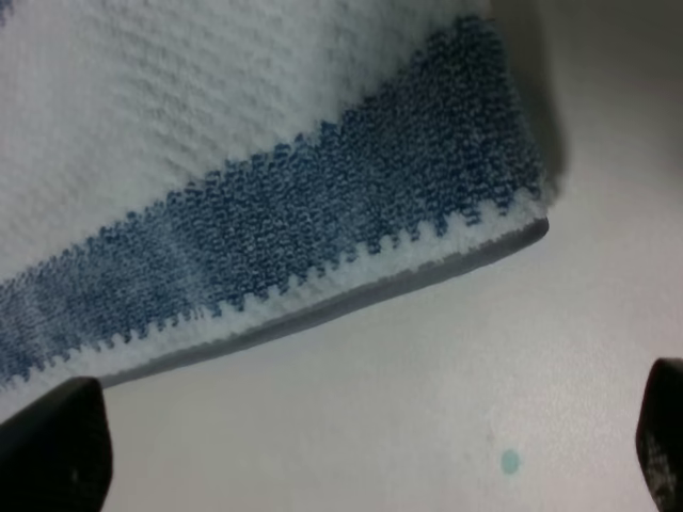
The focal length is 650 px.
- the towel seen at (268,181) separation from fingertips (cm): 11
